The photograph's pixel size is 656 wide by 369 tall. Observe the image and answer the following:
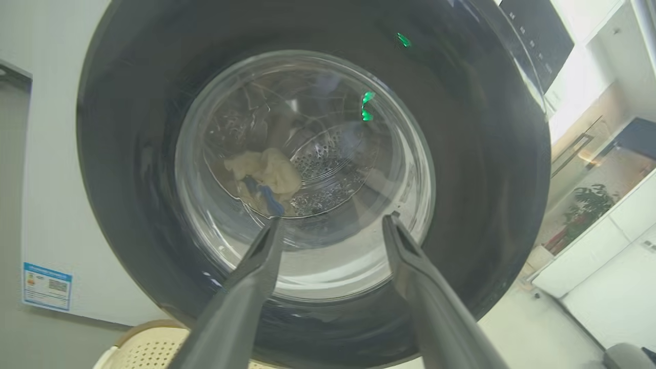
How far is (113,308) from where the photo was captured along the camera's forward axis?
418 millimetres

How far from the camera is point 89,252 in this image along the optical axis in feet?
1.187

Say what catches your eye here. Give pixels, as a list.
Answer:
- door (487,179)
- blue label (45,285)

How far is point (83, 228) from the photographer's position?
13.43 inches

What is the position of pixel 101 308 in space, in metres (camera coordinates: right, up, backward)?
(-0.393, -0.194, -0.409)

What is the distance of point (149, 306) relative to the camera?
441 mm

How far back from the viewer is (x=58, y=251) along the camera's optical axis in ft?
1.156

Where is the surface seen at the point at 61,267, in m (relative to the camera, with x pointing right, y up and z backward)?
(-0.420, -0.112, -0.367)

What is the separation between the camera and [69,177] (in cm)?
30.3

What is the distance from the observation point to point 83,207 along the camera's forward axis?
326 mm

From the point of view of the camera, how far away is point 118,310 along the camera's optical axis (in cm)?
42.2

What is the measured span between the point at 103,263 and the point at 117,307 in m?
0.101

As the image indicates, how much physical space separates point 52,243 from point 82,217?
0.076m
